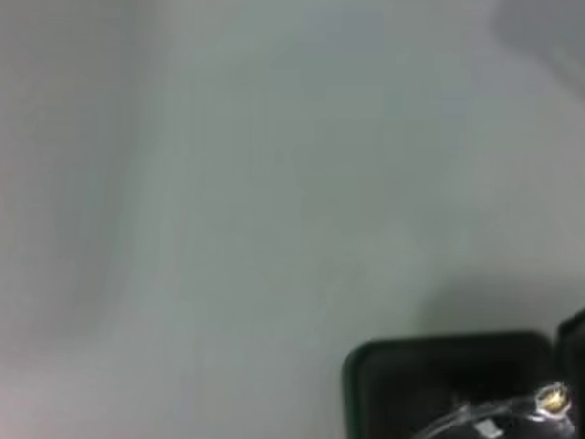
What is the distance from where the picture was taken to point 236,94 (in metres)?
0.270

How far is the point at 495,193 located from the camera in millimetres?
276

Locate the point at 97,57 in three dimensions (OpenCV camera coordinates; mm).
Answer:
(-65, -54, 266)

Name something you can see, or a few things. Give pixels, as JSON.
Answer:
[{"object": "case", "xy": [374, 425]}]

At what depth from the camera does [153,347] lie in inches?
9.70

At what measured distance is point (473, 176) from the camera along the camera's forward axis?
10.86 inches

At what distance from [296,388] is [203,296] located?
1.64 inches

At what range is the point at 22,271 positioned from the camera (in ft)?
0.807

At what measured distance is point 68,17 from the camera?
0.267 meters

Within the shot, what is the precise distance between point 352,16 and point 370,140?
47 mm

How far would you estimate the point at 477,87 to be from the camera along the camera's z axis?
285mm

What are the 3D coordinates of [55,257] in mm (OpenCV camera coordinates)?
(-74, 12, 248)

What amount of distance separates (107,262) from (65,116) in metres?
0.050

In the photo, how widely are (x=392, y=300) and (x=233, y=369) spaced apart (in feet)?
0.187

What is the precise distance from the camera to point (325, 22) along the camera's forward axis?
0.281 metres
